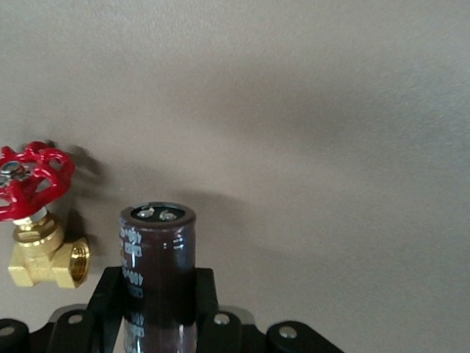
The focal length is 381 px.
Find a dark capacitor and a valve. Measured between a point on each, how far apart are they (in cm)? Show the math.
Dark capacitor: at (158, 263), depth: about 13.8 cm
Valve: at (27, 214), depth: about 15.4 cm
Gap across the image: about 5.7 cm
Depth gap = 15.4 - 13.8 = 1.6 cm
Distance = sqrt(gap across the image^2 + depth gap^2) = sqrt(5.7^2 + 1.6^2) = 5.9 cm
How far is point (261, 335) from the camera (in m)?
0.117
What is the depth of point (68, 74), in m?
0.181
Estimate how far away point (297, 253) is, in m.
0.188
